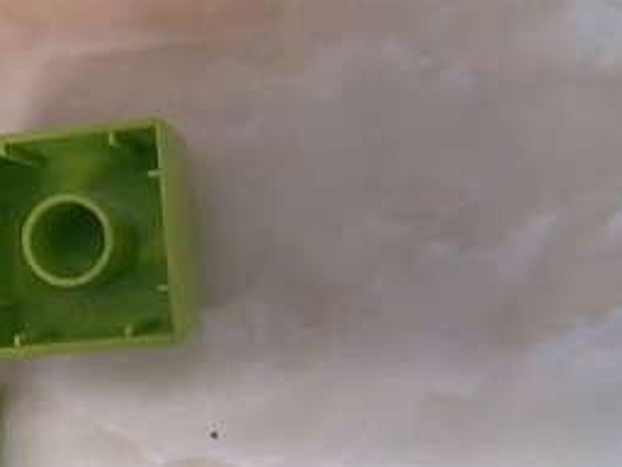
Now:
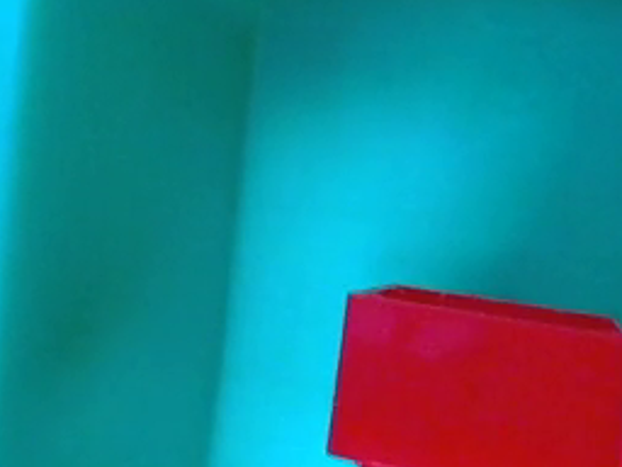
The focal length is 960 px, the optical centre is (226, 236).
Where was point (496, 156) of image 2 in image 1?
out of view
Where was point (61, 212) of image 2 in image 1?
out of view
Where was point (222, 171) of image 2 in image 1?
out of view
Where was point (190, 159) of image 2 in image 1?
out of view
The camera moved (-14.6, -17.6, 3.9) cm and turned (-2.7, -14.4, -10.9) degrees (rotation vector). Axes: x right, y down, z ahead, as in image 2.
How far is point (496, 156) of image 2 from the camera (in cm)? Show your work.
In image 1: out of view, so can't triangulate
Estimated depth ≈ 16.8 cm
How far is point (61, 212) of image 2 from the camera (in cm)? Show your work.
In image 1: out of view, so can't triangulate
Estimated depth ≈ 12.5 cm
